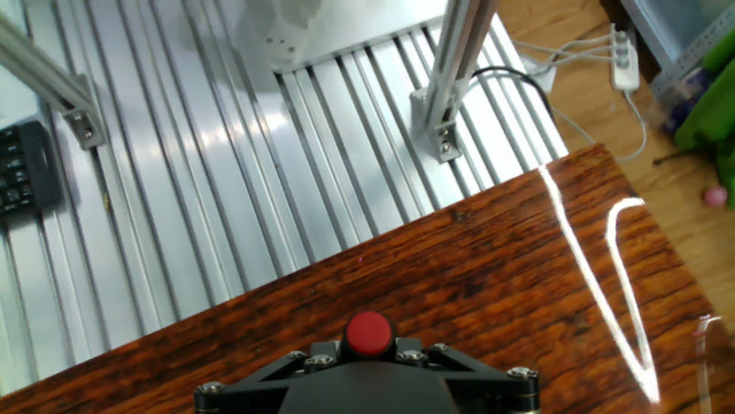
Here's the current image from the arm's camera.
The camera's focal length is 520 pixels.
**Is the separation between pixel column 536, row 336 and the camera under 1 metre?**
Yes.

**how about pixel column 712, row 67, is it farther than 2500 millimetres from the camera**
No.

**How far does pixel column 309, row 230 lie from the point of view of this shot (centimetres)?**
60.6 centimetres.

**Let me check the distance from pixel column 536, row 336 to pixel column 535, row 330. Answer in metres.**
0.006 metres.

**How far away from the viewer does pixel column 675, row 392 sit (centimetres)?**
58.8 centimetres.

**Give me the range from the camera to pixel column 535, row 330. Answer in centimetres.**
59.5 centimetres.

